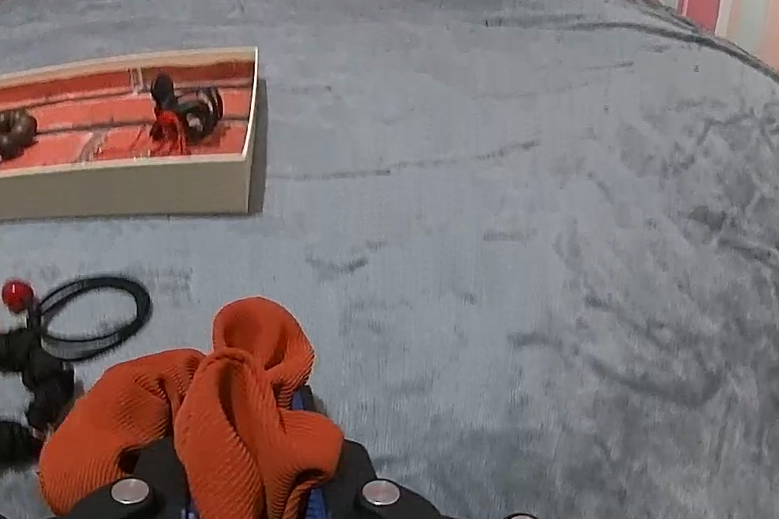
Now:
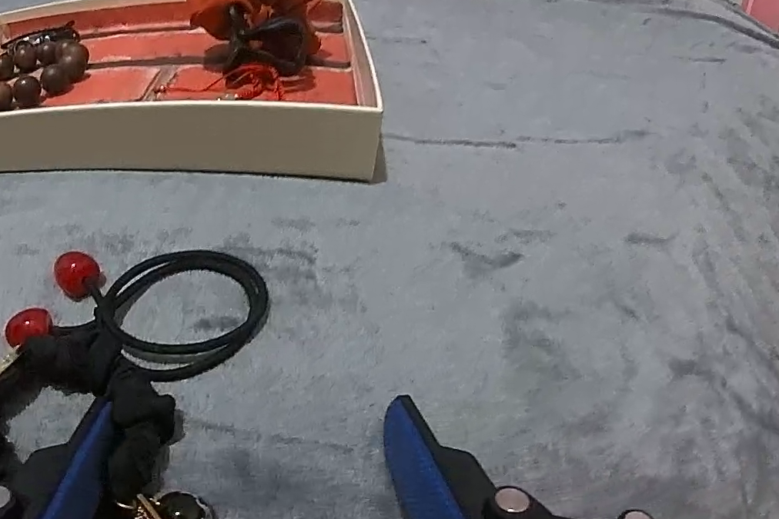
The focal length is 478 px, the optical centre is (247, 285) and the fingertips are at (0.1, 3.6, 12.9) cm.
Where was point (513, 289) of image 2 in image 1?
[354, 287]
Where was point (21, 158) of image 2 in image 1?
out of view
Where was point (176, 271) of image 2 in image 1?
[88, 289]
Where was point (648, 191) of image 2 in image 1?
[520, 194]
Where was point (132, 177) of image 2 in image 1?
[64, 224]
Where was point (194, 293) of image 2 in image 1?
[99, 304]
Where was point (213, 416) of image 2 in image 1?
[101, 385]
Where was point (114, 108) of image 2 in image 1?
[50, 172]
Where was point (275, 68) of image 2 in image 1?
[183, 127]
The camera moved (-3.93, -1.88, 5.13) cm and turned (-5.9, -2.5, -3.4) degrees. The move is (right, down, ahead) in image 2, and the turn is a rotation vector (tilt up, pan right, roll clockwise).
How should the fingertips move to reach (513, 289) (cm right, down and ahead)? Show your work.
In image 1: (354, 287)
Lens distortion: too large to triangulate
Depth ≈ 15.4 cm
Right of the camera ≈ 9.6 cm
Down from the camera ≈ 0.1 cm
Offset = (right, down, depth) − fingertips = (9.6, 0.1, 15.4) − (0.1, 3.6, 12.9) = (9.5, -3.5, 2.5) cm
Would the fingertips close on that exact spot? no
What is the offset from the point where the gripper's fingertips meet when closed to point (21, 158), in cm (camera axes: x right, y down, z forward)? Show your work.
In image 1: out of view, so can't triangulate
Depth ≈ 20.6 cm
Right of the camera ≈ -10.9 cm
Down from the camera ≈ -6.1 cm
Offset = (right, down, depth) − fingertips = (-10.9, -6.1, 20.6) − (0.1, 3.6, 12.9) = (-11.0, -9.7, 7.7) cm
Would the fingertips close on that exact spot? no
